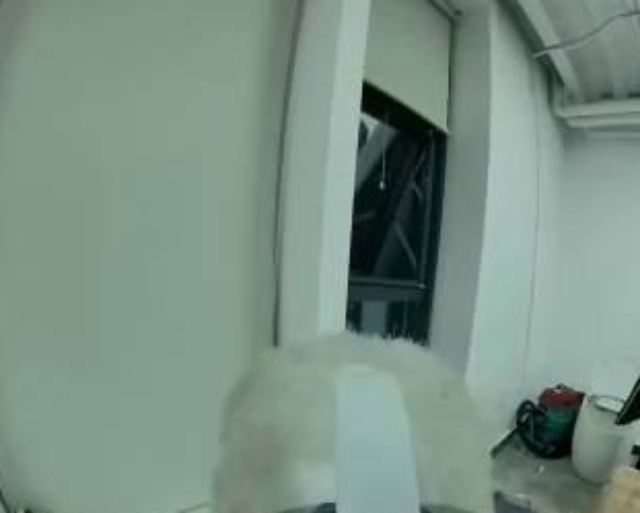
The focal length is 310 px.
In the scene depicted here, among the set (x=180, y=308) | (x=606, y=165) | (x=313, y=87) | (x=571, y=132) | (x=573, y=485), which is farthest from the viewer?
(x=571, y=132)

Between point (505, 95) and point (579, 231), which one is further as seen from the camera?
point (579, 231)

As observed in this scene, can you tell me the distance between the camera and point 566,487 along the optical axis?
3.821ft

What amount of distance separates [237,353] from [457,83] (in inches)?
62.71

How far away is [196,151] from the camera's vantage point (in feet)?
2.600

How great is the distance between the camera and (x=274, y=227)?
909mm

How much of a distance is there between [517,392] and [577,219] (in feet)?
4.909

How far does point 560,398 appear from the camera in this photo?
1740mm

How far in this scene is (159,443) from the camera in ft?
2.224

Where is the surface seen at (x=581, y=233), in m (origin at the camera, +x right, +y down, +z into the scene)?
(2.027, -0.321, 2.015)

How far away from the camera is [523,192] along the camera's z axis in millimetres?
1572

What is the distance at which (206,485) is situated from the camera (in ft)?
2.377

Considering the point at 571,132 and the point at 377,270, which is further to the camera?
the point at 571,132

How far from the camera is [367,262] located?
66.18 inches

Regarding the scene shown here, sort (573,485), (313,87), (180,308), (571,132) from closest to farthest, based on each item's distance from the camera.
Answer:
(180,308) → (313,87) → (573,485) → (571,132)

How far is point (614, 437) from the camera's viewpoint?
3.661ft

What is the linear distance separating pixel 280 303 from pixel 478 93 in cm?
135.4

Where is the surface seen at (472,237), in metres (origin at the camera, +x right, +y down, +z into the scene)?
(0.676, -0.112, 1.329)

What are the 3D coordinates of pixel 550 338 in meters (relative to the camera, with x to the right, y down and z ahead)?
(1.879, 0.571, 2.047)

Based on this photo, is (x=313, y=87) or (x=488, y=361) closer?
(x=313, y=87)

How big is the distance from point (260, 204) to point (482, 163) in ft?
3.371

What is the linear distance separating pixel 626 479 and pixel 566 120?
257.2 centimetres

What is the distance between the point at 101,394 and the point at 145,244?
362mm
